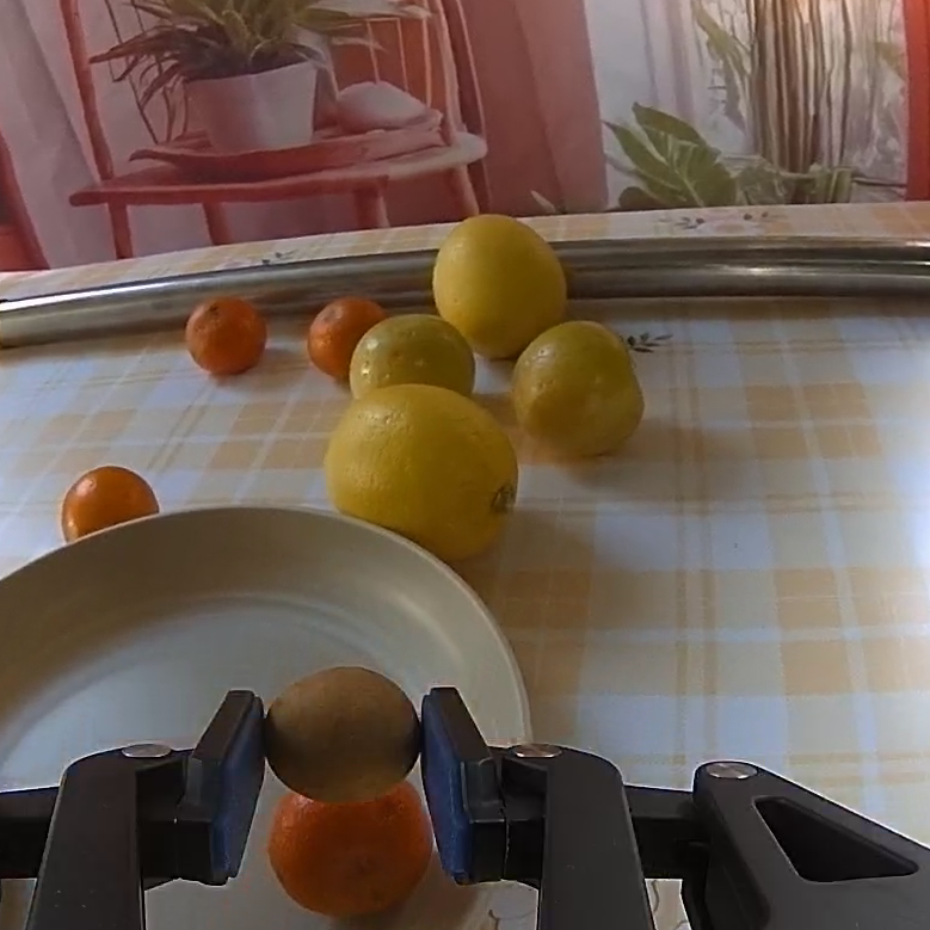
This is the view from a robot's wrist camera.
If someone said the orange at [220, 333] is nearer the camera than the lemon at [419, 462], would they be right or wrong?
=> wrong
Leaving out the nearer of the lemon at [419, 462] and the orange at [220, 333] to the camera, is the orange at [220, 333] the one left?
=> yes
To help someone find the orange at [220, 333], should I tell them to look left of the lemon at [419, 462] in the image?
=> yes
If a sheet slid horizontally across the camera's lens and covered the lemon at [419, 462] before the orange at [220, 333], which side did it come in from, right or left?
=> right
